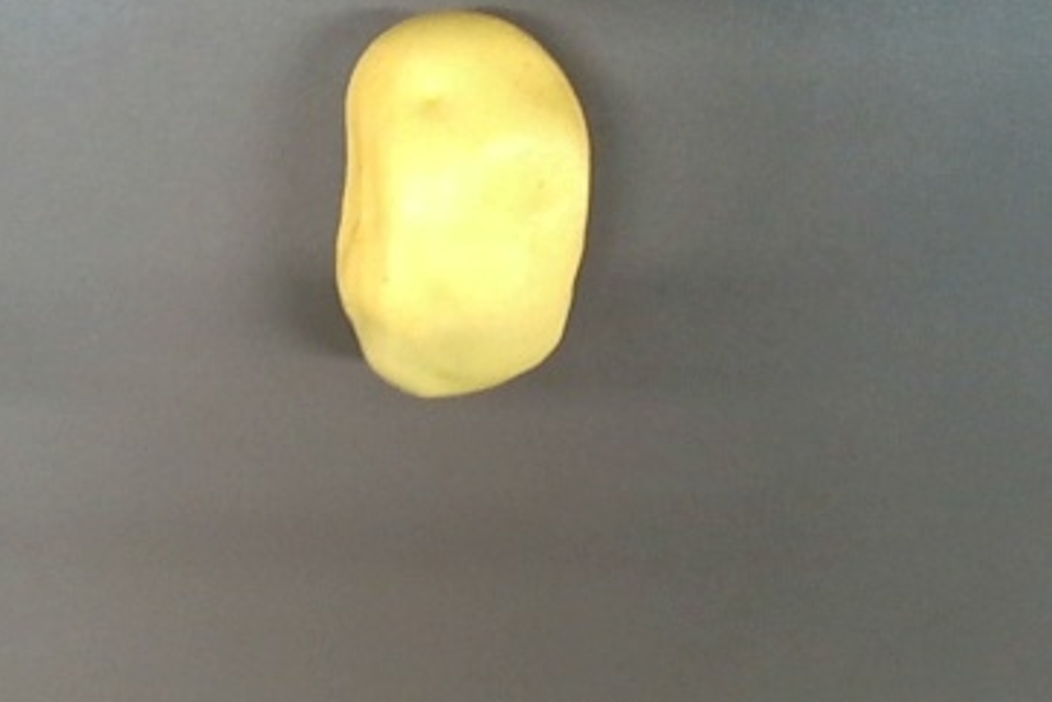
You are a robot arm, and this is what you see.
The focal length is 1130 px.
Can I get the width of the potato? Tell me briefly. The potato: about 56 mm.
Longest side of the potato — how long? Tell me briefly. 87 mm, roughly.
how far away is the potato from the camera in this shot
Answer in a sentence. I'd estimate 247 mm.
